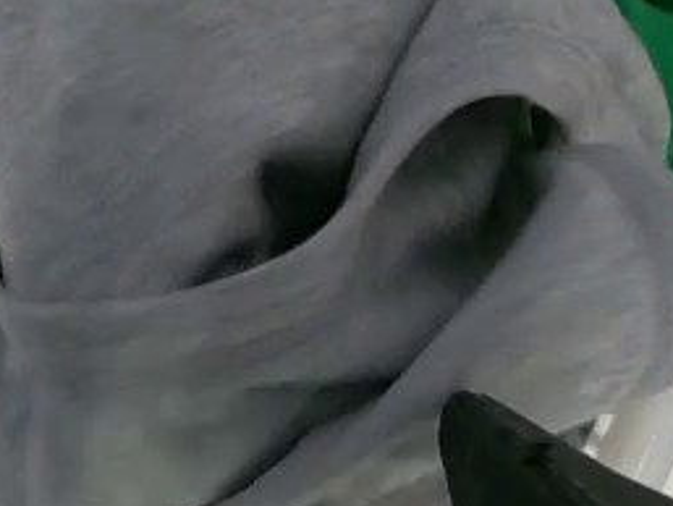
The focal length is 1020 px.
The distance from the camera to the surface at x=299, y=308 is 0.146 m.
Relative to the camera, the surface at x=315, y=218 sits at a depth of 0.159 m.
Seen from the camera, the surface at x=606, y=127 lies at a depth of 0.162 m.
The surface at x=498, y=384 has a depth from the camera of 0.153 m.
